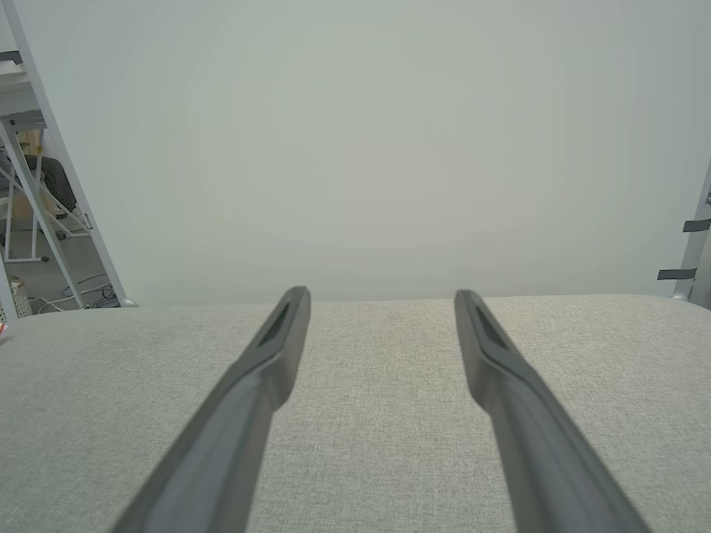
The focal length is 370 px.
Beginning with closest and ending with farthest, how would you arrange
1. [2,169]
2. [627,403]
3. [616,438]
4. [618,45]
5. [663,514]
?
[663,514] < [616,438] < [627,403] < [618,45] < [2,169]

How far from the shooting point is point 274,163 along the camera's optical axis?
2.193 feet

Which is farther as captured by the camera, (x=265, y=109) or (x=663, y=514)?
(x=265, y=109)

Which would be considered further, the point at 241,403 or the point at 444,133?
the point at 444,133

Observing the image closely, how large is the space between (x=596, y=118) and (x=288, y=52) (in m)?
0.498

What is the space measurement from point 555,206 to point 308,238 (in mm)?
455

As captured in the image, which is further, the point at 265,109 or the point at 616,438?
the point at 265,109

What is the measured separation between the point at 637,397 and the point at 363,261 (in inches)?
19.69

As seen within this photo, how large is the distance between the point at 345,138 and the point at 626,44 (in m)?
0.440

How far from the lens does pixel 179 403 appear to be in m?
0.341

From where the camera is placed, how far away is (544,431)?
62 millimetres

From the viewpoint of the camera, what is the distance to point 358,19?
0.546 meters

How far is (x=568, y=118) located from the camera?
551 millimetres

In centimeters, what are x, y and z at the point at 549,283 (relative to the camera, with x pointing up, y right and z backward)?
(-3.2, 36.9, -67.5)

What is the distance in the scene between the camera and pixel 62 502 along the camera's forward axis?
0.264 metres

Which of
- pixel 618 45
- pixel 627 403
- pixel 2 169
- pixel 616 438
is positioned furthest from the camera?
pixel 2 169

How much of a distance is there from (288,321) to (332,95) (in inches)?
23.03

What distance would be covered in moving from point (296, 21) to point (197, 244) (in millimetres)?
466

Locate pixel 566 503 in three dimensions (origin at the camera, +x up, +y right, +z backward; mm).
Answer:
(-35, 31, -52)

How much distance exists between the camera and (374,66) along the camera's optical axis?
22.46 inches

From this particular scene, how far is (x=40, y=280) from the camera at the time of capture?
183.4 cm

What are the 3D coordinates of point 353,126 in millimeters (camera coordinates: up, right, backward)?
(237, -3, -614)

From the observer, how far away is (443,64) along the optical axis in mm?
551
